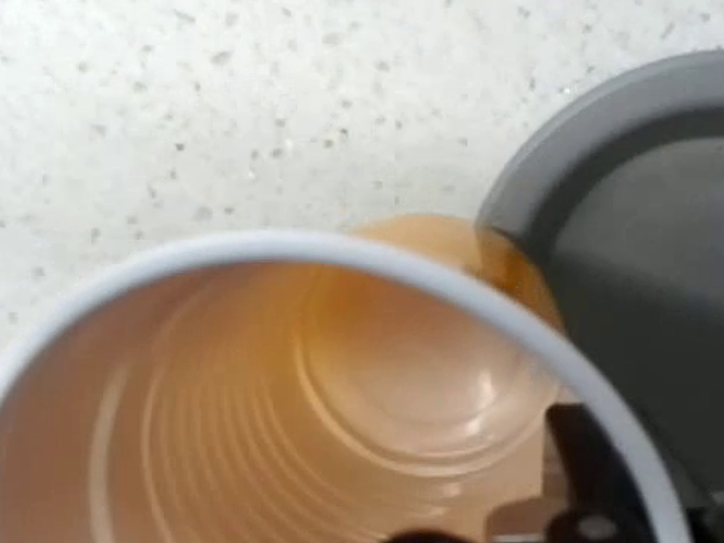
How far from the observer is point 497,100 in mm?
255

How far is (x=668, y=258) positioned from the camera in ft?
0.848

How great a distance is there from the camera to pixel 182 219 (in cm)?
27.1

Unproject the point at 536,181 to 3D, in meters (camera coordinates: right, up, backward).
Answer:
(0.038, 0.019, -0.242)

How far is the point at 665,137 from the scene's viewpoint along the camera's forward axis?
247mm

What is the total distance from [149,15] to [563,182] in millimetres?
101

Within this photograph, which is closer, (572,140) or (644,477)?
(644,477)

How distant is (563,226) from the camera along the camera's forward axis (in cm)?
25.8

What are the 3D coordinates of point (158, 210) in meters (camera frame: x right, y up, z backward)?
(-0.049, 0.015, -0.271)

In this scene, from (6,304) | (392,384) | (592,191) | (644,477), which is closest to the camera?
(644,477)

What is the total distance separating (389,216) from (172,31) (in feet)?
0.213

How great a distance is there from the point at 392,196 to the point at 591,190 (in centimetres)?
4.6

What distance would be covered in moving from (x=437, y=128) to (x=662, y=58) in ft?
0.172

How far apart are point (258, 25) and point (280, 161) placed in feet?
0.102

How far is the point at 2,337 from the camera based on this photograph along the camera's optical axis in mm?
285

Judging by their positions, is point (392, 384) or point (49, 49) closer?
point (392, 384)

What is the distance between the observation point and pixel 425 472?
0.769 feet

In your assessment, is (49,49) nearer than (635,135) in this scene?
No

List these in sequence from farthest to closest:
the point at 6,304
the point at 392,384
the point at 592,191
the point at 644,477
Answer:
the point at 6,304
the point at 592,191
the point at 392,384
the point at 644,477

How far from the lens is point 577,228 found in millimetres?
259

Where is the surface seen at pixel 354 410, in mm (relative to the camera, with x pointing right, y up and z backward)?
(-2, -30, -234)

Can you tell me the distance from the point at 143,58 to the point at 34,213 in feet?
0.156

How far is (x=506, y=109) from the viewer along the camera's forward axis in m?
0.256
